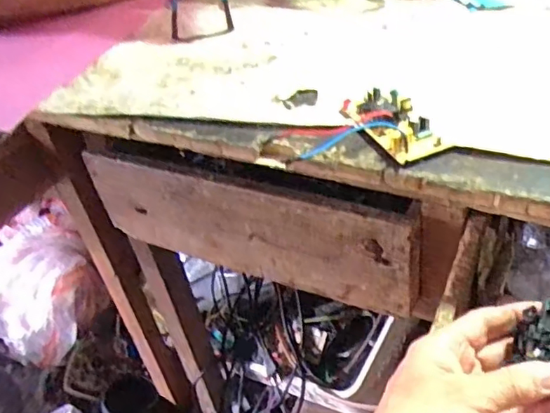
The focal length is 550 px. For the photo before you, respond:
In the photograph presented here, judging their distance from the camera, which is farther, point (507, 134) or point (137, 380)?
point (137, 380)

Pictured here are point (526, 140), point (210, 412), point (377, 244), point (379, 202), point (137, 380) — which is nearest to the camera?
point (526, 140)

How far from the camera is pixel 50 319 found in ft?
3.884

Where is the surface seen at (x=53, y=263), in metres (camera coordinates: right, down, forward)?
(-0.482, 0.125, 1.236)

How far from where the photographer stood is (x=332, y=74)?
0.560 meters

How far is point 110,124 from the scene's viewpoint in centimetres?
55.3

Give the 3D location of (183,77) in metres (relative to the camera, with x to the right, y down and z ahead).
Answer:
(-0.099, -0.139, 0.604)

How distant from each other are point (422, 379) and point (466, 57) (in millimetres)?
362

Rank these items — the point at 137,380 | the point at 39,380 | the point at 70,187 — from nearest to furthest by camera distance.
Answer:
the point at 70,187 → the point at 137,380 → the point at 39,380

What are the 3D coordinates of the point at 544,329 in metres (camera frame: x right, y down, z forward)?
(0.169, 0.078, 0.337)

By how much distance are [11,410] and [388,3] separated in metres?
1.173

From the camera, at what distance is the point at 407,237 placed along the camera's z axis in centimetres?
48.9

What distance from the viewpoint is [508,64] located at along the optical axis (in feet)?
1.730

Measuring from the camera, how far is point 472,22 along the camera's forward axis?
60.6 cm

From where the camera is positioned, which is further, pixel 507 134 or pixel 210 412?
pixel 210 412

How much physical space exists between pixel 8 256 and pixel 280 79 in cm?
93.5

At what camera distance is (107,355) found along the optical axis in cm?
123.7

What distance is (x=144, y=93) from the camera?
23.10 inches

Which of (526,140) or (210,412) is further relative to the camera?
(210,412)

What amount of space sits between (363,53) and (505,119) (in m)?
0.195

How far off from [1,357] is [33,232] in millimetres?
281

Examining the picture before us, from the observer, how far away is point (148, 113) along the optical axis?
1.811ft

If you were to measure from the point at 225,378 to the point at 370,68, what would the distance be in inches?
26.26
